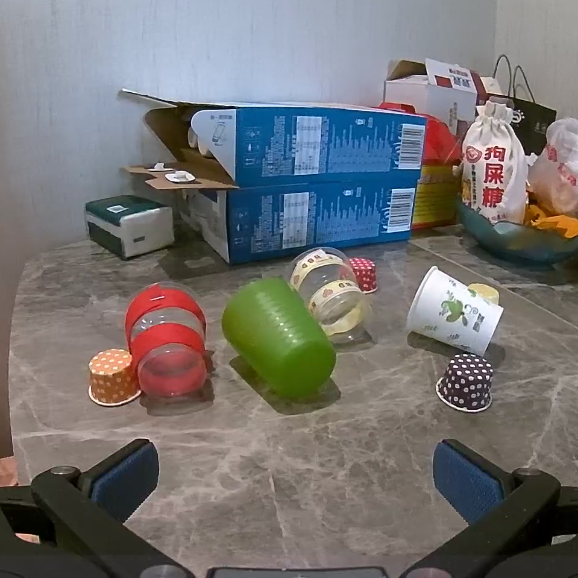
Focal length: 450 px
Is the green cup at [266, 320] wider than 34 millimeters across?
Yes
Does sliding the green cup at [266, 320] across to the tissue box at [129, 225] bring it closer to the camera or take it farther from the camera?
Farther
If the robot picked up the tissue box at [129, 225] and set it down at the white printed paper cup at [446, 312], would the object move farther from the camera or closer to the camera?
Closer
Across the image, toward the green cup at [266, 320], which way does the white printed paper cup at [446, 312] need to go? Left or right?
Left
Holding the camera still, in which sideways direction must the tissue box at [129, 225] be moved to be centred in the image?
Right
Which way does the green cup at [266, 320] have to go in the picture to reach the tissue box at [129, 225]? Up or down?
Up
